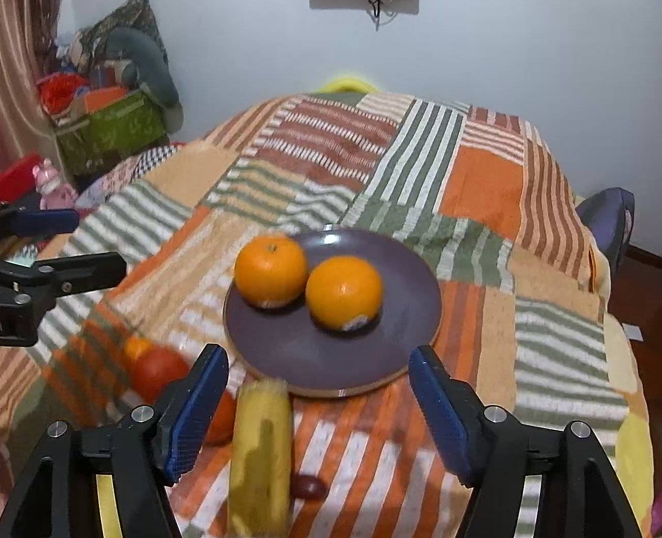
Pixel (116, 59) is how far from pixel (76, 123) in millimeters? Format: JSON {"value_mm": 363}
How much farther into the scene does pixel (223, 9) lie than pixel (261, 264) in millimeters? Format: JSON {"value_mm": 703}
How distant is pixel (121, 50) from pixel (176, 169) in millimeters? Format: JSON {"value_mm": 1268}
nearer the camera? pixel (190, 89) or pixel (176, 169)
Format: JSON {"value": "pixel (176, 169)"}
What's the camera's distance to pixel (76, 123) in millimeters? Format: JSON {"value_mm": 981}
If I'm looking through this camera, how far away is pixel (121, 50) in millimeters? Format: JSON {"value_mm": 971}
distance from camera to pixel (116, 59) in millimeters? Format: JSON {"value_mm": 995}
